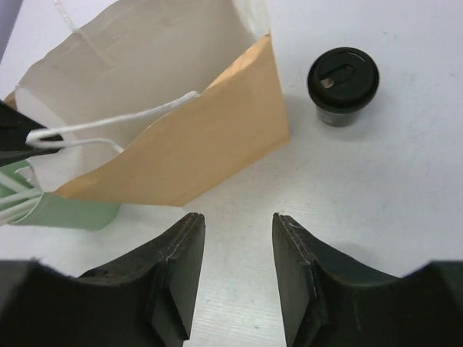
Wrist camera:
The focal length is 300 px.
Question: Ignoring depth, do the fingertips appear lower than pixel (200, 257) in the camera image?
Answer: no

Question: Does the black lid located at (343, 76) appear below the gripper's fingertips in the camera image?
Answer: no

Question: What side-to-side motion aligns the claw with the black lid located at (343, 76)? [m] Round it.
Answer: right: 0.13

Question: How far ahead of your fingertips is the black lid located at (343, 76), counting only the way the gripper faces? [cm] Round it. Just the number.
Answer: 25

